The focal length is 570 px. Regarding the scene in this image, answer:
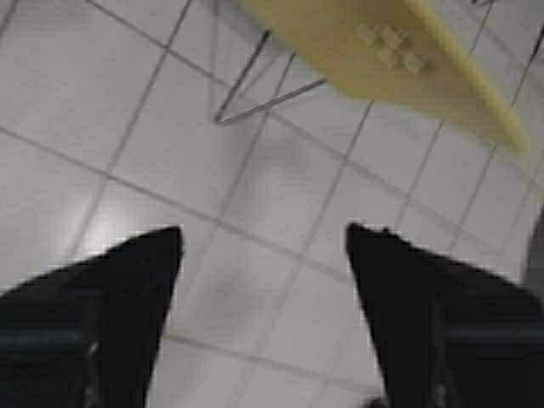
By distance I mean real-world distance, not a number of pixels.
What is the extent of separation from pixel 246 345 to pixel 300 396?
0.228 meters

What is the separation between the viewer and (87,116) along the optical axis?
3.501 feet

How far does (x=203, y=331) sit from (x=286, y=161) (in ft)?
1.346

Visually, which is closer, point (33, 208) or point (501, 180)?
point (33, 208)

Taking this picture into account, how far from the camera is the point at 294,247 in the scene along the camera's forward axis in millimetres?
1295

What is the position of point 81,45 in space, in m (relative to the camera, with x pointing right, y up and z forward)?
(-0.346, 0.318, 1.032)

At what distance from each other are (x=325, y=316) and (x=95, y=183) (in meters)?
0.632

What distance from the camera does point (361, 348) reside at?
4.812 feet

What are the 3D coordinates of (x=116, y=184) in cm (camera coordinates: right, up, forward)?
(-30.6, 6.8, 112.1)

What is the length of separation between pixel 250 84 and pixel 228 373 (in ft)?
2.090

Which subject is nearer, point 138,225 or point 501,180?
point 138,225

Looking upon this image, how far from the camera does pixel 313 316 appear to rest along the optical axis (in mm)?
1358

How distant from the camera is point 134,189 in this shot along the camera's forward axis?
1.137 m

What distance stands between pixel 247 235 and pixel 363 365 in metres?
0.527

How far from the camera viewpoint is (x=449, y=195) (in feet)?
5.067

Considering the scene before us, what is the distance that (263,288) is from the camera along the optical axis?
1272 mm

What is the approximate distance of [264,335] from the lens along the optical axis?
129.3 centimetres

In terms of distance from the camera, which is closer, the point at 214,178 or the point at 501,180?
the point at 214,178

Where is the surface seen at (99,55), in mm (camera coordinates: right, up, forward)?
(-318, 304, 1049)

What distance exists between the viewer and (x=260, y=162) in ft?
3.989

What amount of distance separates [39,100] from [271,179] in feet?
1.595
